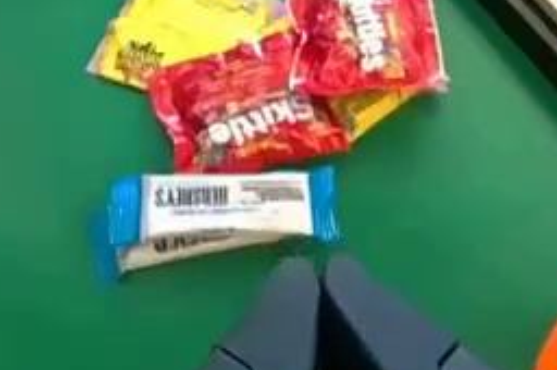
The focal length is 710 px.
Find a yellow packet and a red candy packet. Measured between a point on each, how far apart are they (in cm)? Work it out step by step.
Yellow packet: pixel (188, 16), depth: about 36.2 cm
Red candy packet: pixel (366, 20), depth: about 33.9 cm
Difference in the image plane: about 8.8 cm
Depth difference = 36.2 - 33.9 = 2.3 cm
Total distance = sqrt(difference in the image plane^2 + depth difference^2) = sqrt(8.8^2 + 2.3^2) = 9.1 cm
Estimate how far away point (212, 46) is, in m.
0.35
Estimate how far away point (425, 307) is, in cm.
29.6
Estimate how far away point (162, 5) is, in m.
0.37
